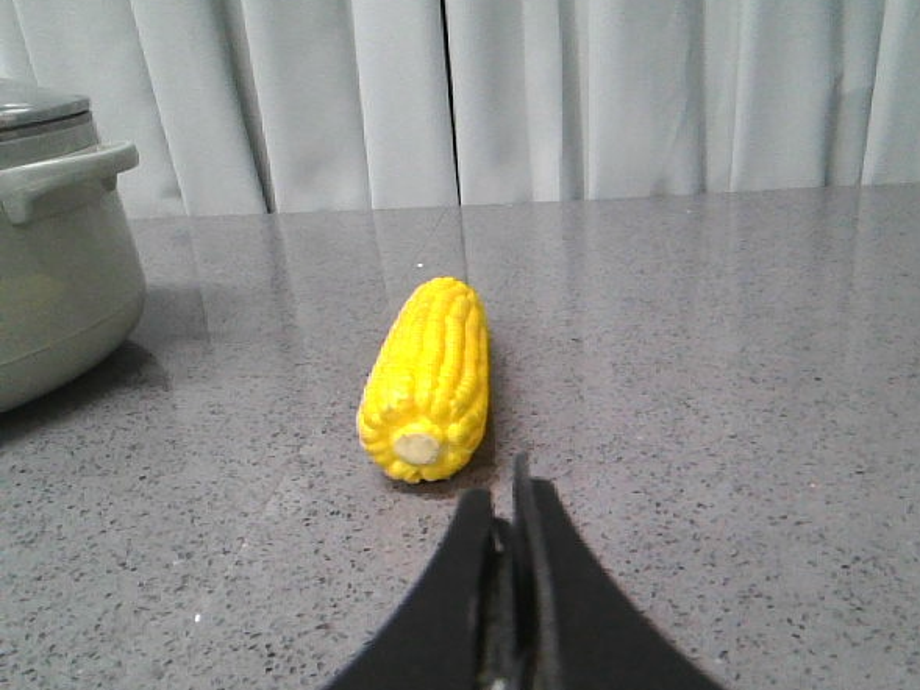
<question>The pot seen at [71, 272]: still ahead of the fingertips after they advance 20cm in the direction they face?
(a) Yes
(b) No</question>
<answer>a</answer>
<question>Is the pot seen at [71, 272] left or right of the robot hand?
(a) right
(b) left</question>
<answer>b</answer>
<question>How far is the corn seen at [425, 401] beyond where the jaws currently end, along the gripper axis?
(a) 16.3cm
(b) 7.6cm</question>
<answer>a</answer>
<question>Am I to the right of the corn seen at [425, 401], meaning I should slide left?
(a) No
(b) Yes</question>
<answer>b</answer>
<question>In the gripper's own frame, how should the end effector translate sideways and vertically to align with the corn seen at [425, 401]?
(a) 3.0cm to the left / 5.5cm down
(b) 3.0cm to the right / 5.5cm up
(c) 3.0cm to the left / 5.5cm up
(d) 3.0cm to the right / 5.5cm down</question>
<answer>a</answer>
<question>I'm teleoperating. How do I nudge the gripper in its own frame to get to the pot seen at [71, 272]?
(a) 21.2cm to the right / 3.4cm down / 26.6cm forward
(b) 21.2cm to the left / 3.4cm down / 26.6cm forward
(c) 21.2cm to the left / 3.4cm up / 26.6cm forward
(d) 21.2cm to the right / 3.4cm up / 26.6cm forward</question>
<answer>b</answer>
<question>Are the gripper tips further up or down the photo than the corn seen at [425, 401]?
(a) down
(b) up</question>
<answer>a</answer>
